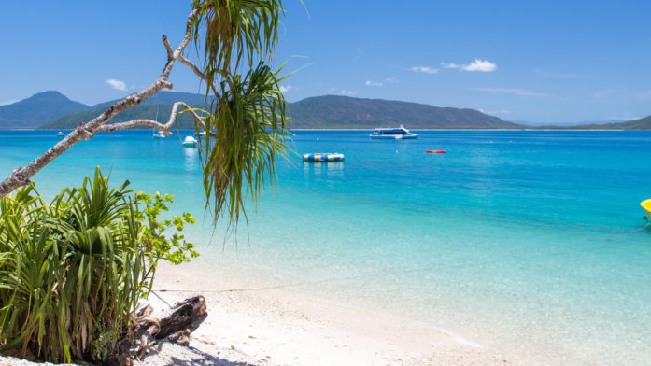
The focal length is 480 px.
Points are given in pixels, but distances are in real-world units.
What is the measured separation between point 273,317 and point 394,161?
45.9 m

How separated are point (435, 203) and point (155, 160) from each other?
36.9m

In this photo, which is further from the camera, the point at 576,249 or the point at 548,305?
the point at 576,249

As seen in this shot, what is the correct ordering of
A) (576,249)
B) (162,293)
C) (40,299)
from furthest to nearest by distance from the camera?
(576,249), (162,293), (40,299)

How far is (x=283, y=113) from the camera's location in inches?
156

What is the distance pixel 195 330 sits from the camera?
5.47 metres

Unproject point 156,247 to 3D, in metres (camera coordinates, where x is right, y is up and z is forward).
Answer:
(-1.51, -0.57, 4.16)

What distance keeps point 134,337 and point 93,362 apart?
0.45m

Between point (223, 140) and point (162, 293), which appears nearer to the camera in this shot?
point (223, 140)

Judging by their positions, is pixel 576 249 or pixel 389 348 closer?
pixel 389 348

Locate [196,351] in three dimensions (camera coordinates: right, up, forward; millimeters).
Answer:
(-1307, -1697, 4771)

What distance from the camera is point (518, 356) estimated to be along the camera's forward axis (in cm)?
679

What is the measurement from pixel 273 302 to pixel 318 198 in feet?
47.2

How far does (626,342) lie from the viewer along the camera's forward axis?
7460mm

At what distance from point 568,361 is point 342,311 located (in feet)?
10.7

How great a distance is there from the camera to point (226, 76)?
3.82 m

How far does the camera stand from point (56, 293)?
3519 millimetres

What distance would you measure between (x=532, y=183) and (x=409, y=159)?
25315 millimetres

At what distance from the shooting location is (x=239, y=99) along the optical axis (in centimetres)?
379

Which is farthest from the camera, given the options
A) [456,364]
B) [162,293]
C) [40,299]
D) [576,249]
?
[576,249]

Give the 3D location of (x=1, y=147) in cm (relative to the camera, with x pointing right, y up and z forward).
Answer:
(-5234, 569, 7326)

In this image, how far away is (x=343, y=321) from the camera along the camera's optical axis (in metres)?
7.65

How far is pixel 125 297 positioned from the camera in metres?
3.72
